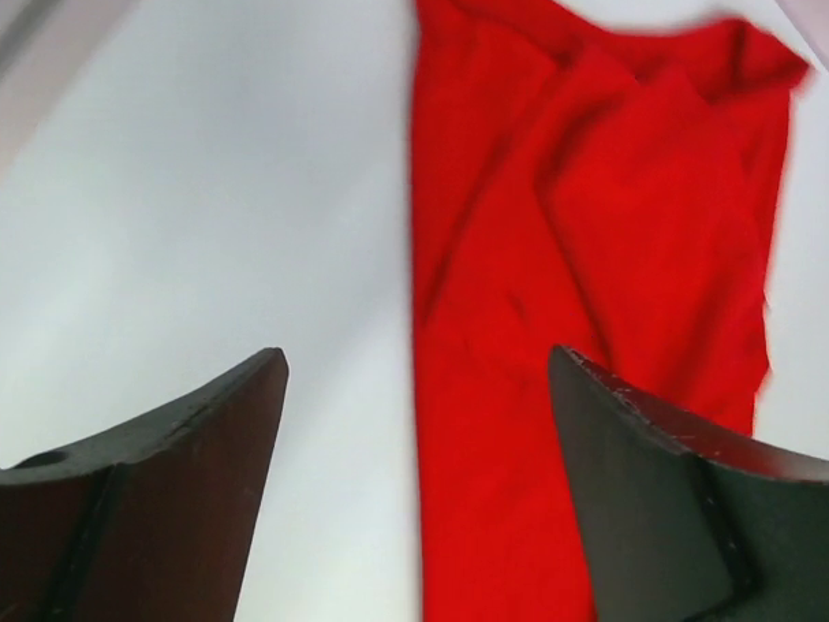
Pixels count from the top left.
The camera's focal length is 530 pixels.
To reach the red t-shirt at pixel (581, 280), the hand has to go right.
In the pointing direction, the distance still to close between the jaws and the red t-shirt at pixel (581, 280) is 98 mm.
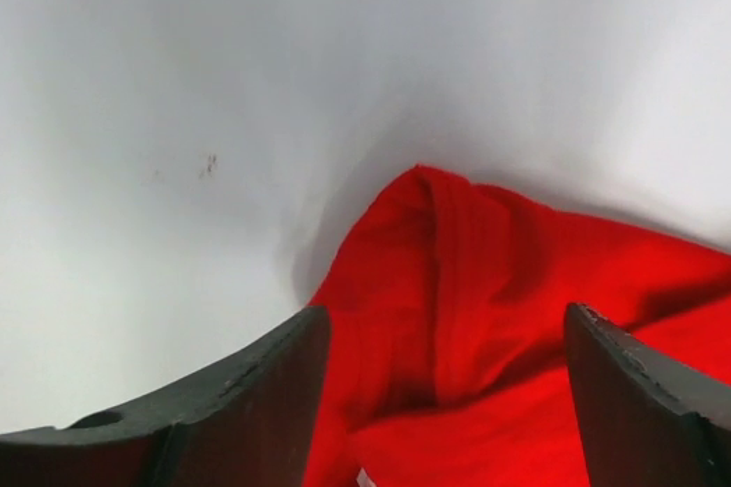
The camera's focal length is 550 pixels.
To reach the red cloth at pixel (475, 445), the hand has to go right.
